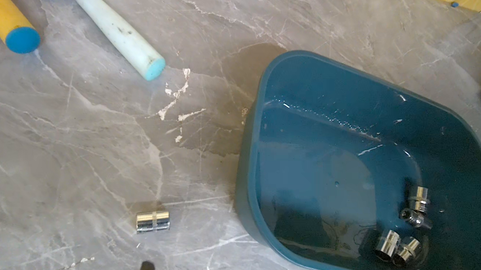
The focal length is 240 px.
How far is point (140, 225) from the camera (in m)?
0.185
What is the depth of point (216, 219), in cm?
21.4
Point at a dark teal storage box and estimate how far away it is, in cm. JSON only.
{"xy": [343, 137], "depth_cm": 27.6}
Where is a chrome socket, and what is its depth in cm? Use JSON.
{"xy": [416, 219], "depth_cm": 25.5}
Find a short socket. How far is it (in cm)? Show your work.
Location: (387, 245)
Opposite edges: (380, 258), (394, 231)
Size in pixels = sqrt((394 - 380)**2 + (258 - 231)**2) = 30 px
Physical size ~ 2.9 cm
Distance from the camera = focal length * physical size / size in pixels = 240 * 2.9 / 30 = 23.2 cm
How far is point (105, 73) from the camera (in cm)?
22.4
